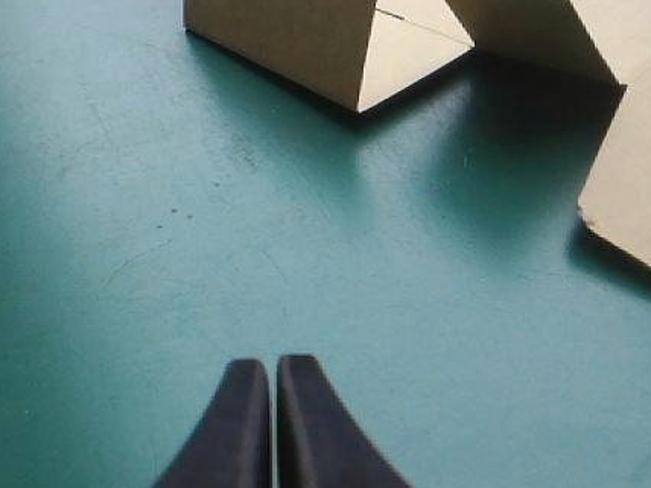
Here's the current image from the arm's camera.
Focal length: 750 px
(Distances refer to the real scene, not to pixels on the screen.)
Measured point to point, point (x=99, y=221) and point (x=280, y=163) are 10.7 cm apart.
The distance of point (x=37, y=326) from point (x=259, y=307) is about 10.5 cm.
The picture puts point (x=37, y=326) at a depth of 34.7 cm.
